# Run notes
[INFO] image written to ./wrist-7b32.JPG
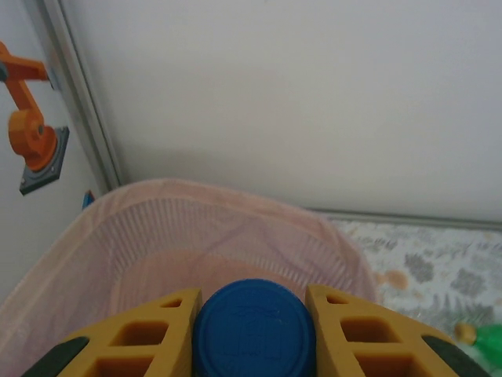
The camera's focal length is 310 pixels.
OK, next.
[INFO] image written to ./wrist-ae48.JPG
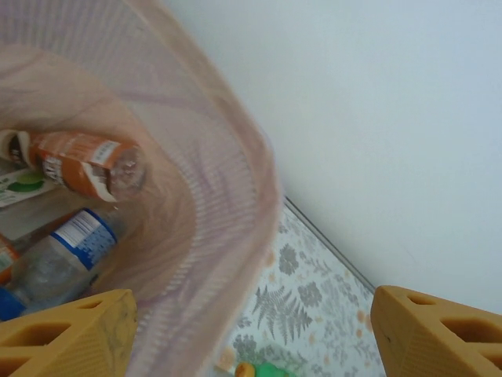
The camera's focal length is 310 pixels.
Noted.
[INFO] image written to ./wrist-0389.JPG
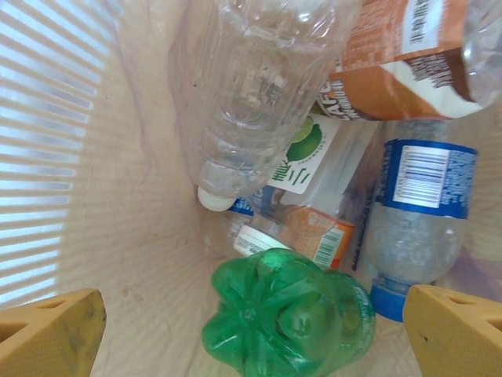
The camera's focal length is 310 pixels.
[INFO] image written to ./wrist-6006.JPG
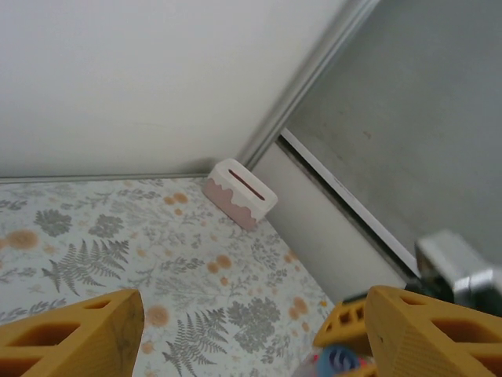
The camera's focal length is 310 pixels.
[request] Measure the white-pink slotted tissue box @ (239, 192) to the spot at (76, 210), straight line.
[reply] 37.7cm
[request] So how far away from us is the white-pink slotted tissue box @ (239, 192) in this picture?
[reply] 80.5cm
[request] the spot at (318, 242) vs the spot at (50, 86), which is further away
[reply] The spot at (318, 242)
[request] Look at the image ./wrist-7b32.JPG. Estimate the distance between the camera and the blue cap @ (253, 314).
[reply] 7.9cm
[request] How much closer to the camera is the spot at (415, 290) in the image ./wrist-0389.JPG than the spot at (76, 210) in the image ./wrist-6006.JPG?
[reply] 50.5cm
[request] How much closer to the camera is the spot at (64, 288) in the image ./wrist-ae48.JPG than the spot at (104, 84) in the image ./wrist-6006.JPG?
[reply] 28.3cm
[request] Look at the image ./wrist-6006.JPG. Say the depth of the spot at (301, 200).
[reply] 100.9cm
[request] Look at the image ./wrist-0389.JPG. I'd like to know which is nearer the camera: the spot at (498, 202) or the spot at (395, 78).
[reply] The spot at (395, 78)
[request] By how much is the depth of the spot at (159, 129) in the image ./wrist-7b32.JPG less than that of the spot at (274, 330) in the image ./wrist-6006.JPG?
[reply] 8.9cm
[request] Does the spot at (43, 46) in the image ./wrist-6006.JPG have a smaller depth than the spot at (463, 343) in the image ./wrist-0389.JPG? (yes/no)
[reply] No
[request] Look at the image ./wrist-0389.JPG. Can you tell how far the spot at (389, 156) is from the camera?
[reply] 19.4cm
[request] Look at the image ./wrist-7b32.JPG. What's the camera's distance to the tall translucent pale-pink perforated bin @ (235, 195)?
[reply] 28.3cm
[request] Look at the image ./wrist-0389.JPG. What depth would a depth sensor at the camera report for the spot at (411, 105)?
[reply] 14.3cm
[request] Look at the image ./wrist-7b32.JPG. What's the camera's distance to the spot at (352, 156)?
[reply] 59.0cm
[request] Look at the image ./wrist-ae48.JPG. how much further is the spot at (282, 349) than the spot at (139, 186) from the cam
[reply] 25.3cm
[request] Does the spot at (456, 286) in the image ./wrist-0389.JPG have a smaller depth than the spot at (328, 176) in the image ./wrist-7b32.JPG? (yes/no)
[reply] Yes
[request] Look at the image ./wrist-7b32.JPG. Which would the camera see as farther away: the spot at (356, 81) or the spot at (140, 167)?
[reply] The spot at (140, 167)
